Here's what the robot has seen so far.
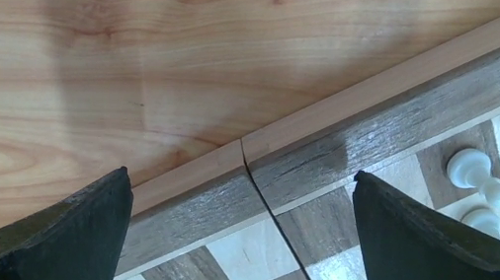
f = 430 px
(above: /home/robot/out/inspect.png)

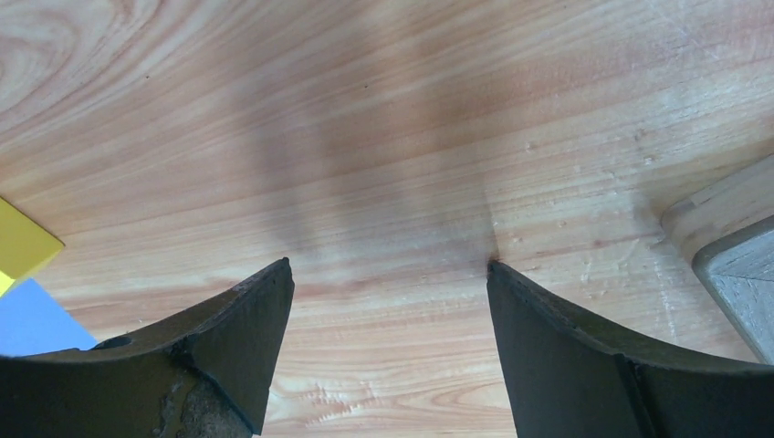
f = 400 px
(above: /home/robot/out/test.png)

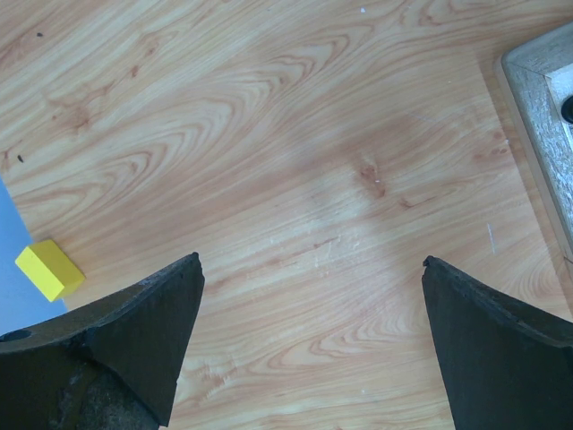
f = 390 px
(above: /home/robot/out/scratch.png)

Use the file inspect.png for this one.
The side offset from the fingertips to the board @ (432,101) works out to 2.6 inches to the right.
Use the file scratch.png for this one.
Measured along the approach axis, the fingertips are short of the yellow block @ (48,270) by 3.8 inches.
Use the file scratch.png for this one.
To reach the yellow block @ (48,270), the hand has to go left.
